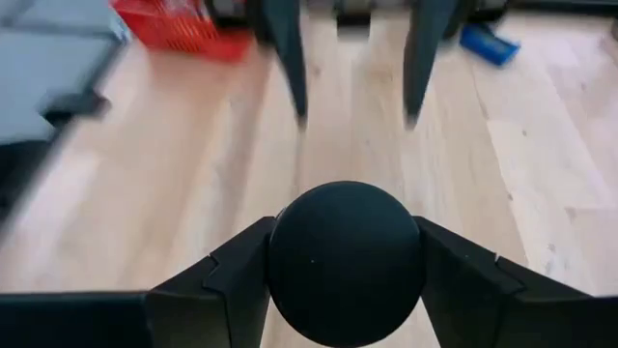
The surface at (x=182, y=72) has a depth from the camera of 14.2 inches.
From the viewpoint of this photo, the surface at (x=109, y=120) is 12.5 inches away.
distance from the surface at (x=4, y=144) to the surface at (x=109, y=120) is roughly 3.8 inches
